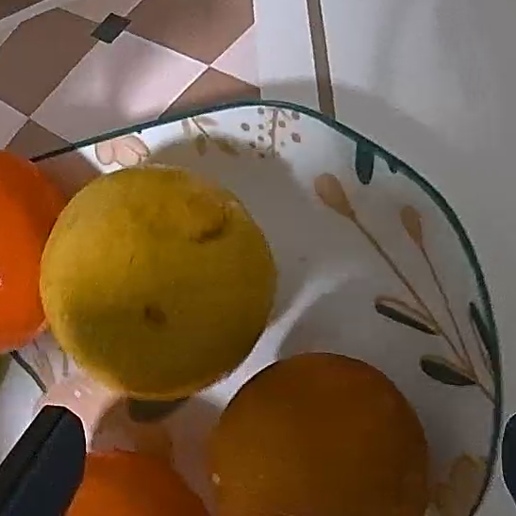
Which way across the photo must the floral plate at (418, 217) be dragged so that it reaches the large yellow citrus? Answer right or left.
Left
the spot where the large yellow citrus at (158, 279) is: what camera-relative move (left/right, up/down, forward/back) gets the dull orange round fruit at (319, 463) there?
3.5 cm to the left, 3.8 cm up and 0.9 cm forward
Please state whether the dull orange round fruit at (319, 463) is down or up from the floral plate at (418, 217) in the image frame.
Down
Does the large yellow citrus come in wider than 10 cm? Answer yes or no.
No
